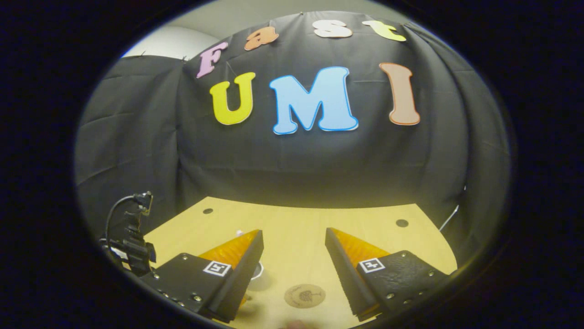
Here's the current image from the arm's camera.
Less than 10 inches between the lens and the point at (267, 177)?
no
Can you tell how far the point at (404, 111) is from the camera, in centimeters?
about 39 centimeters
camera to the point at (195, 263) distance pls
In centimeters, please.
about 6 centimeters
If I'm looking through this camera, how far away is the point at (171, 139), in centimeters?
about 73 centimeters
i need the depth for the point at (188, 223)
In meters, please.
about 0.45 meters
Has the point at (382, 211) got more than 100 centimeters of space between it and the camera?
no
